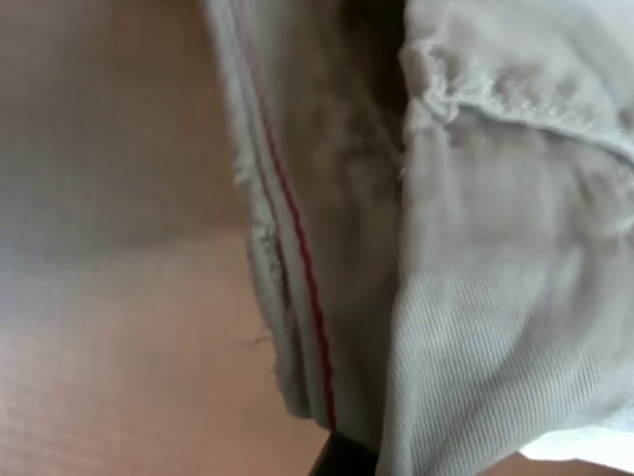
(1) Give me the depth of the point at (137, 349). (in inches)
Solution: About 8.8 in
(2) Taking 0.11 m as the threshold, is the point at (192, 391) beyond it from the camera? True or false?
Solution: True
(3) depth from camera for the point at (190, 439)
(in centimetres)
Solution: About 25.0 cm
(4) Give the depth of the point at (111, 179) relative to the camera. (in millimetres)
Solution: About 195 mm
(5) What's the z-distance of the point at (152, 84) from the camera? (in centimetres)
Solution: About 18.9 cm
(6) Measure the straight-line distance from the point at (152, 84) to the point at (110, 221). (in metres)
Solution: About 0.049 m
